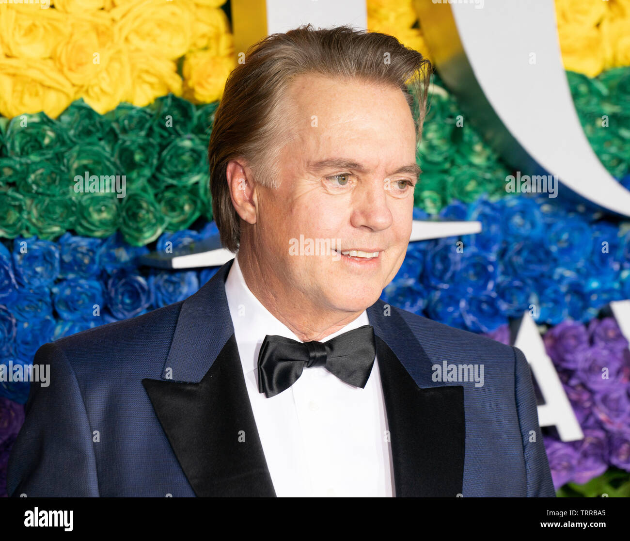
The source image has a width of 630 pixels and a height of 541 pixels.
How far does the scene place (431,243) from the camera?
2.77 metres

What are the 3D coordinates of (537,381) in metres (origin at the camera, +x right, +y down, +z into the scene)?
(0.89, 0.45, 2.78)

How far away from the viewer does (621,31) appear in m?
2.83

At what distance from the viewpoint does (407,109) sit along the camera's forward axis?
1.56m

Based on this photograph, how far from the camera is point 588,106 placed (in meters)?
2.81

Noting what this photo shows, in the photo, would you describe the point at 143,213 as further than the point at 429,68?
Yes

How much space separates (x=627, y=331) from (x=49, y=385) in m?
2.31

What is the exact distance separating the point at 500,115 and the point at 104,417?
75.2 inches

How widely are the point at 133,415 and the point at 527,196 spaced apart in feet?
6.50

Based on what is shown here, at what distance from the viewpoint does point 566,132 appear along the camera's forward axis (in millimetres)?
2689

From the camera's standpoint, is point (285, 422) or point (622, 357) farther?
point (622, 357)

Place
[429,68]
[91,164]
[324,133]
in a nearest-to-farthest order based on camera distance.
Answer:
[324,133], [429,68], [91,164]

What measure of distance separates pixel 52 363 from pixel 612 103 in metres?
2.40

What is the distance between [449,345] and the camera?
68.2 inches

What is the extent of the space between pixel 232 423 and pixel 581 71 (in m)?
2.20

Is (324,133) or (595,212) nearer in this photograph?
(324,133)

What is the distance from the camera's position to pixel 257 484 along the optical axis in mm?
1381

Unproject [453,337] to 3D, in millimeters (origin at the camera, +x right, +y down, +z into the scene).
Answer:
(355, 170, 1769)

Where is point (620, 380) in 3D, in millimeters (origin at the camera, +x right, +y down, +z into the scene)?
(1253, 450, 2836)

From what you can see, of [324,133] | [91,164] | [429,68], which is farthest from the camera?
[91,164]

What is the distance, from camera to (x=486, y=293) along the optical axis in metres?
2.75

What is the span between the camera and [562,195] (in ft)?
9.23
